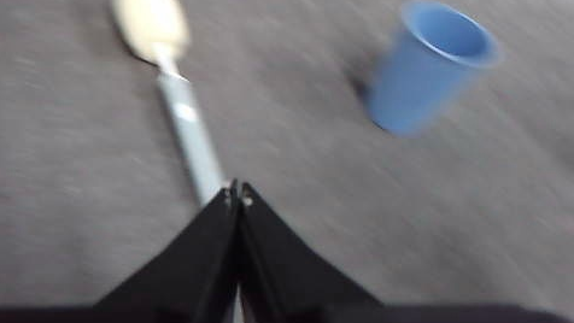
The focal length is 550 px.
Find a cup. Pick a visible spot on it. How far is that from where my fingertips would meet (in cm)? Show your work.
Where the fingertips would meet: at (236, 201), depth ≈ 13.3 cm
Cup: at (419, 81), depth ≈ 47.0 cm
Ahead = object depth - fingertip depth = 47.0 - 13.3 = 33.7 cm
Right of the fingertips ≈ 15.6 cm
Down from the fingertips ≈ -3.5 cm
Total distance = sqrt(ahead^2 + right^2 + down^2) = sqrt(33.7^2 + 15.6^2 + (-3.5)^2) = 37.3 cm
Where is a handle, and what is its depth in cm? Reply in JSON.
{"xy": [201, 162], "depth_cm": 40.8}
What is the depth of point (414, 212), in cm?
45.2
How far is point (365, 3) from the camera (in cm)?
68.5
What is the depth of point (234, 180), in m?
0.399
